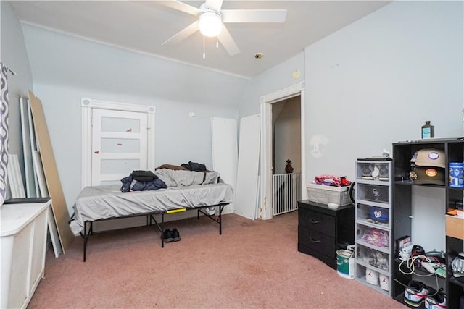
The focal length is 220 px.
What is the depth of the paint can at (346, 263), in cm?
211.7
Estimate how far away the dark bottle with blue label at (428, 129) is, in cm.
180.0
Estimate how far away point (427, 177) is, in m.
1.71
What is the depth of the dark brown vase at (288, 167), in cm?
508.6
